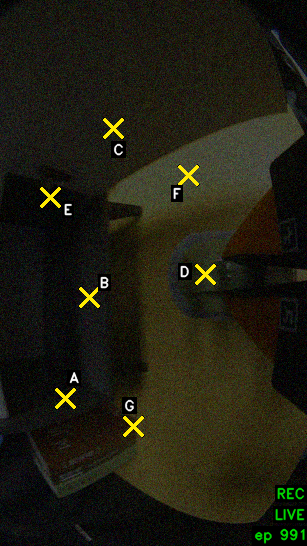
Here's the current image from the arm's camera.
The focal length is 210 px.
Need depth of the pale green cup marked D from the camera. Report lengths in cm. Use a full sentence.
The camera sees the pale green cup marked D at a depth of 14.2 cm.

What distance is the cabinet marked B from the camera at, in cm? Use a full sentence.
The z-distance from the camera to the cabinet marked B is 35.7 cm.

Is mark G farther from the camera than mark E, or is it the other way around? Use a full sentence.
Between mark E and mark G, the one that lies farther from the camera is mark G.

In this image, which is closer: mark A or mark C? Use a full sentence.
Of mark A and mark C, nearest the camera position is mark C.

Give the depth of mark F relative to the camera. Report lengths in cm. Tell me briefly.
The camera is separated from mark F by 35.9 cm.

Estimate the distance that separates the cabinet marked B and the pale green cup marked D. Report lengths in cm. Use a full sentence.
Between the cabinet marked B and the pale green cup marked D, the distance is 27.7 cm.

